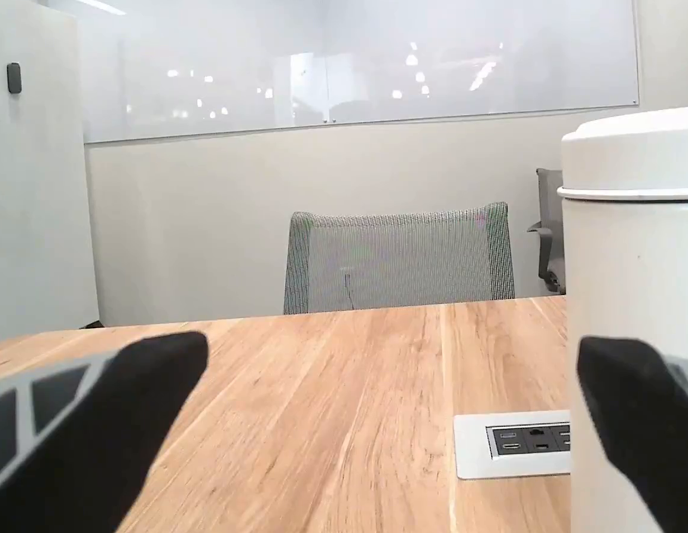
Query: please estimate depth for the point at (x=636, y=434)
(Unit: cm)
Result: 8.8 cm
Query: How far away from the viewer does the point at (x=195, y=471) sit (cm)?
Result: 52.7 cm
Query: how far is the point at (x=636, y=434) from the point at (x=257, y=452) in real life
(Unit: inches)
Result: 19.8 in
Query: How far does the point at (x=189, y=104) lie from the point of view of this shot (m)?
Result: 2.892 m
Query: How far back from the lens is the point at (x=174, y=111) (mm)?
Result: 2910 mm
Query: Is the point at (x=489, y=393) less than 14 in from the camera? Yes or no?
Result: No
